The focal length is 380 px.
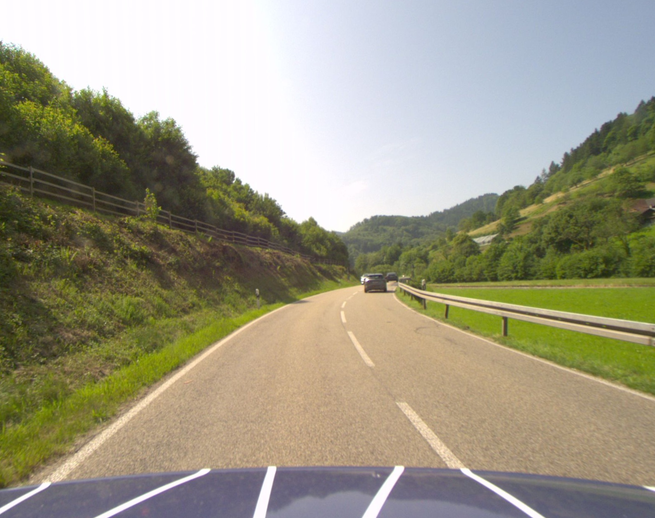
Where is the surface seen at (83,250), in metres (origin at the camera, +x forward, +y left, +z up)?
(10.13, 7.24, 0.25)

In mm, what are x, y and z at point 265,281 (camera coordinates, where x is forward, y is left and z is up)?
(24221, 4266, -1496)

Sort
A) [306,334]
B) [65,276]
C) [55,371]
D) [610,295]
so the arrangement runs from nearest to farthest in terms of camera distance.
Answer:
[55,371] → [65,276] → [306,334] → [610,295]

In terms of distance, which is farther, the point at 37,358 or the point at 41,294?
the point at 41,294

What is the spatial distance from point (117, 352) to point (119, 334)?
88 centimetres

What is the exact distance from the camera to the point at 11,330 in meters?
5.20

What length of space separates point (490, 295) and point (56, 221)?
5902cm

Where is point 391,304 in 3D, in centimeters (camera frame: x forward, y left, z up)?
(2154, -331, -257)

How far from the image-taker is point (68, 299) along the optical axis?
7302 mm

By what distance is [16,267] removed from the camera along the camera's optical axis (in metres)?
7.07

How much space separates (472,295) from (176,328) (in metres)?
59.4

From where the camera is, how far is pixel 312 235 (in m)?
75.9

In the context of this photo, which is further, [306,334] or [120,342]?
[306,334]

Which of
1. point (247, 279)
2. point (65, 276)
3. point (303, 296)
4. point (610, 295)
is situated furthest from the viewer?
point (610, 295)

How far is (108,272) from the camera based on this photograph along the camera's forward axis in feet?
32.6

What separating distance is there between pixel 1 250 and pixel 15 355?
3334 mm

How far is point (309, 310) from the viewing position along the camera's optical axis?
61.4ft

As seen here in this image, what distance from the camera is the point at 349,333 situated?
1103 centimetres

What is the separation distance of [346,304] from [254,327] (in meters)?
9.92

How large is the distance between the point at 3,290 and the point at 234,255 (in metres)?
15.6

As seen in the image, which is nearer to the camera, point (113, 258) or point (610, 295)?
point (113, 258)

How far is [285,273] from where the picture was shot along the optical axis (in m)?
31.3

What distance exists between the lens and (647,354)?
18.5 ft
